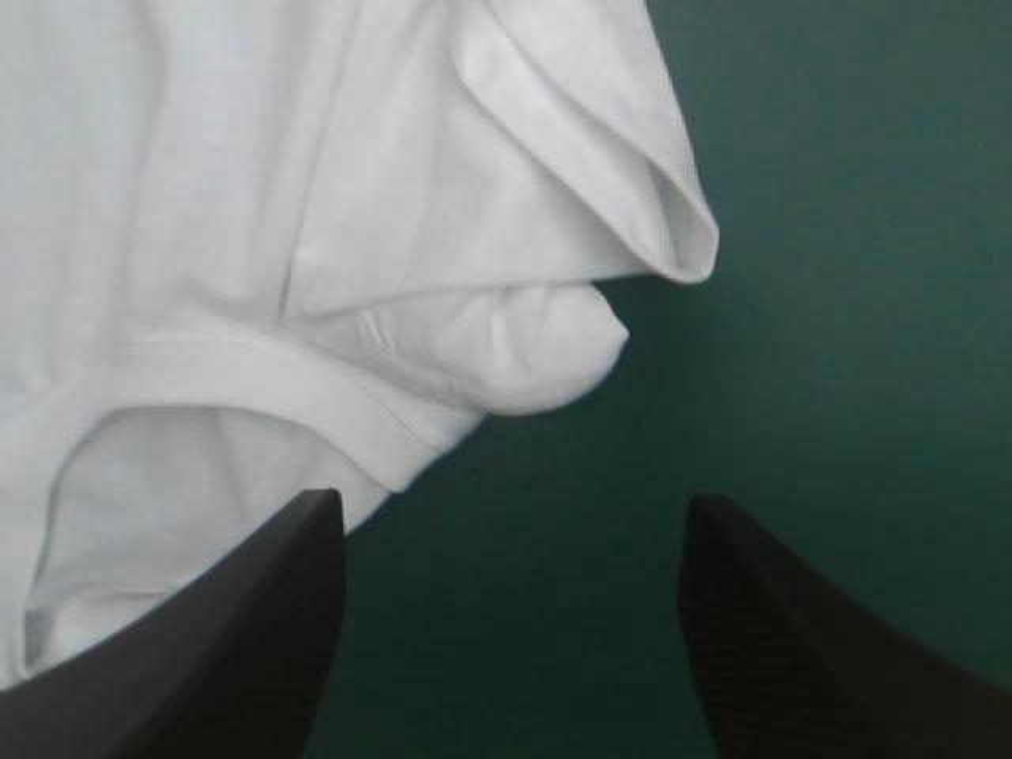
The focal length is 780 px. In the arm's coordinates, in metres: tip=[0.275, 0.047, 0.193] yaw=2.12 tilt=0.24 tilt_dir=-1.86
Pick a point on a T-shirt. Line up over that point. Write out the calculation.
T-shirt: pixel (522, 347)
Going straight down, the gripper lands at: (569, 379)
Offset right in the picture ≈ -0.014 m
Offset up in the picture ≈ 0.009 m
Picture right, in the arm's axes = (cos(yaw), sin(yaw)) = (cos(2.12), sin(2.12)) = (-0.522, 0.853)
Picture up, in the arm's axes = (-sin(yaw), cos(yaw)) = (-0.853, -0.522)
Move = offset right × picture right + offset up × picture up = -0.014 × (-0.522, 0.853) + 0.009 × (-0.853, -0.522) = (0.000, -0.017) m
New position = tip + move = (0.275, 0.047) + (0.000, -0.017) = (0.275, 0.030) m
Distance to move = √(0.000² + (-0.017)²) = 0.017 m
Lined up before the move (within 0.02 m)? 0.017 < 0.02, so yes
